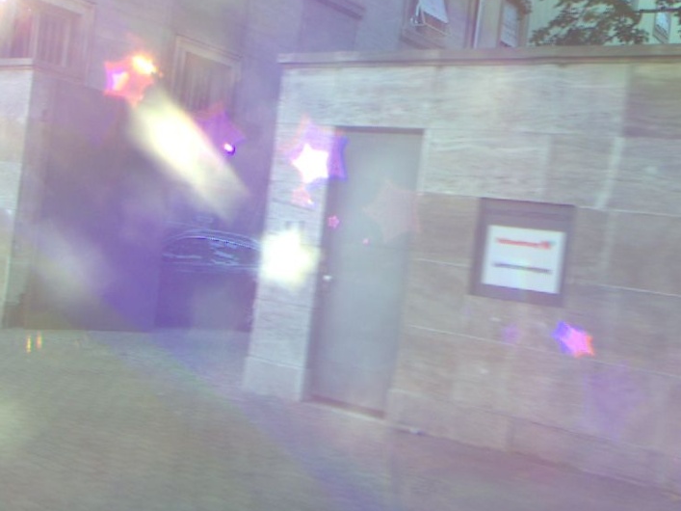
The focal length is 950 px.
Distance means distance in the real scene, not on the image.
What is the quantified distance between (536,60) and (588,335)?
214 cm

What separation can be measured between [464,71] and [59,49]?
1186 centimetres

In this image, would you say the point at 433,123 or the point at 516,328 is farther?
the point at 433,123

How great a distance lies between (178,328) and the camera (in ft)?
48.6

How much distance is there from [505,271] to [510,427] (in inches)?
47.6

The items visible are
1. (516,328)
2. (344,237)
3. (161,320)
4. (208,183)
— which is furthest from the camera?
(208,183)

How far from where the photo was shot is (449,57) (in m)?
8.01

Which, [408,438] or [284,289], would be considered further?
[284,289]

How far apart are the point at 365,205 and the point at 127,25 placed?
28.7 ft

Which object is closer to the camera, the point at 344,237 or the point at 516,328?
the point at 516,328

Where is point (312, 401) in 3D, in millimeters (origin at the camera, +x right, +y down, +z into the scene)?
(-246, 1312, 8843)

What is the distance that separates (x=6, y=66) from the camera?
12052mm

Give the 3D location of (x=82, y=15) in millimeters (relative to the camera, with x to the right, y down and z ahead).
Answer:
(-3978, -3578, 15126)

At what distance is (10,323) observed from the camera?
1181cm

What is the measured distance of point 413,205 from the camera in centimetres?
829

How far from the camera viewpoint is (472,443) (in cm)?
759

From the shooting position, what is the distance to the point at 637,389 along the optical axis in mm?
6829

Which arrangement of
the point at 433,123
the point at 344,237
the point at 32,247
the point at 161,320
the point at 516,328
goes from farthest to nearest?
the point at 161,320, the point at 32,247, the point at 344,237, the point at 433,123, the point at 516,328

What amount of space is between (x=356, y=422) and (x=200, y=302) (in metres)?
6.84

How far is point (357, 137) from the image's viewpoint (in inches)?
343

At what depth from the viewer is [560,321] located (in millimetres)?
7268

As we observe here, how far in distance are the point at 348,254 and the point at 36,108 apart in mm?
5196

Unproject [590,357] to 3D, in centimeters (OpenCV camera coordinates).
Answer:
(190, 74, 706)
